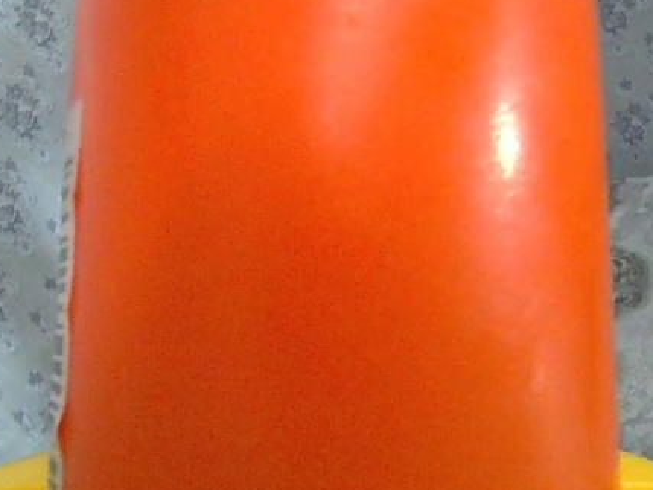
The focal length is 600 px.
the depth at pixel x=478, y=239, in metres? 0.048
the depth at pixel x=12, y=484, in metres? 0.069
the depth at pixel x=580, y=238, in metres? 0.051
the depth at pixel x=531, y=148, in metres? 0.049
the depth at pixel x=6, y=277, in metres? 0.527
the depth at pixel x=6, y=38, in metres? 0.527
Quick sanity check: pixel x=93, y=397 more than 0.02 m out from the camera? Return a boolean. True
